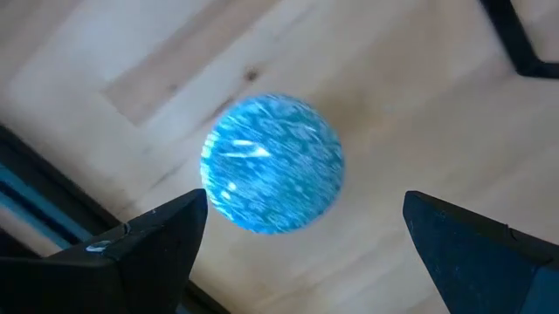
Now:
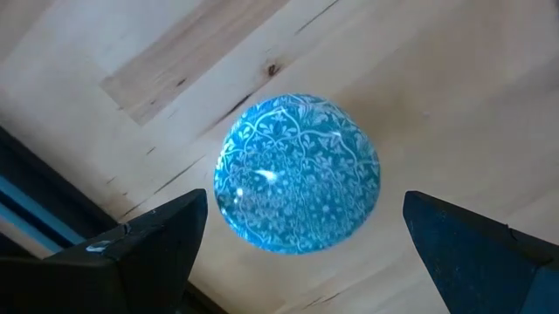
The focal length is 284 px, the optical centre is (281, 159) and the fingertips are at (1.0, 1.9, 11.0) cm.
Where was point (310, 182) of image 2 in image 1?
[284, 166]
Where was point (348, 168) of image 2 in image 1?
[316, 153]
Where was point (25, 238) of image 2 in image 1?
[31, 233]
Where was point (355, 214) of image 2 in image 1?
[324, 192]
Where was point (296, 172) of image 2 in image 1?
[272, 157]
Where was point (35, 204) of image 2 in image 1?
[42, 200]
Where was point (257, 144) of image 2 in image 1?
[238, 134]
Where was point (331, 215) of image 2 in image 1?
[304, 195]
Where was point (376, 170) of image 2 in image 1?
[339, 153]
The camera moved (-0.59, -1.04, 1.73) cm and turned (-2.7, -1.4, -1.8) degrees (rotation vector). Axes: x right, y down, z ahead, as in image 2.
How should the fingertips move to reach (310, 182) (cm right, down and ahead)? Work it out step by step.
In image 1: (284, 166)
Lens distortion: small
With the camera's turn undone = (284, 166) rotated by (2.7, 1.4, 1.8) degrees = (291, 153)
Disparity in y = 153 - 182 = -29 px
Pixels from centre = 153 - 159 = -6 px
Depth = (focal length · move down - pixels from centre · move ahead) / disparity = (284 · (-1.04) - (-6) · 1.73) / (-29) = (-295.36 - (-10.38)) / (-29) = -284.98 / (-29) = 9.8 cm
Right of the camera = (x - centre x) · depth / focal length = (310 - 281) · 9.8 / 284 = 1.0 cm
Down from the camera = (y - centre y) · depth / focal length = (182 - 159) · 9.8 / 284 = 0.8 cm
Offset = (right, down, depth) - fingertips = (1.0, 0.8, 9.8) - (1.0, 1.9, 11.0) = (0.0, -1.1, -1.2) cm
Would closing now pinch that exact spot? maybe
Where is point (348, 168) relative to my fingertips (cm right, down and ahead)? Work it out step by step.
In image 1: (316, 153)
Lens distortion: small
With the camera's turn undone = (316, 153) rotated by (2.7, 1.4, 1.8) degrees = (324, 141)
Disparity in y = 141 - 168 = -27 px
Pixels from centre = 141 - 159 = -18 px
Depth = (focal length · move down - pixels from centre · move ahead) / disparity = (284 · (-1.04) - (-18) · 1.73) / (-27) = (-295.36 - (-31.14)) / (-27) = -264.22 / (-27) = 9.8 cm
Right of the camera = (x - centre x) · depth / focal length = (348 - 281) · 9.8 / 284 = 2.3 cm
Down from the camera = (y - centre y) · depth / focal length = (168 - 159) · 9.8 / 284 = 0.3 cm
Offset = (right, down, depth) - fingertips = (2.3, 0.3, 9.8) - (1.0, 1.9, 11.0) = (1.3, -1.6, -1.2) cm
Would closing now pinch that exact spot? no
